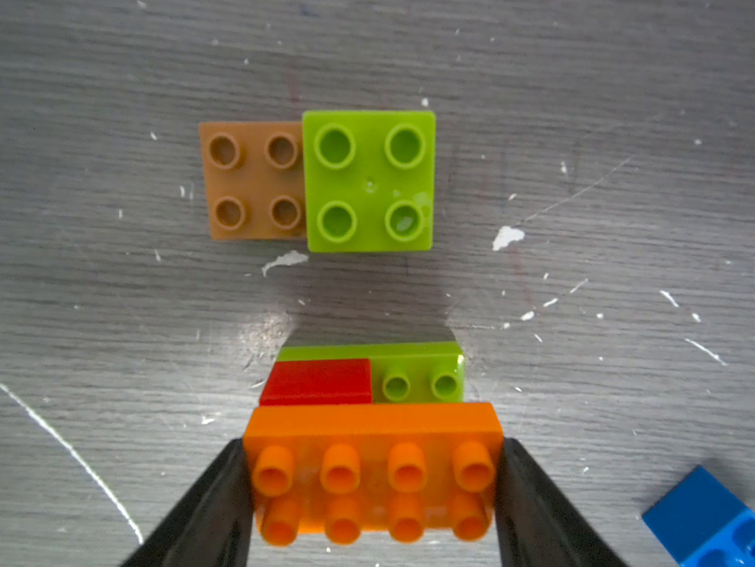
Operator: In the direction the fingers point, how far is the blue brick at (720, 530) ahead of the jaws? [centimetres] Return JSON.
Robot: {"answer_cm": 1.0}
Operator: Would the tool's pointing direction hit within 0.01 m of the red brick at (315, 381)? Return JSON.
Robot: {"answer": false}
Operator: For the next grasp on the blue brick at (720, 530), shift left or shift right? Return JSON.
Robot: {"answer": "right"}
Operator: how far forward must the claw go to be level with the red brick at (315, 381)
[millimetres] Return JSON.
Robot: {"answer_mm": 17}
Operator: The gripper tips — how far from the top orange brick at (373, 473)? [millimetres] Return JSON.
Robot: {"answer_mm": 9}
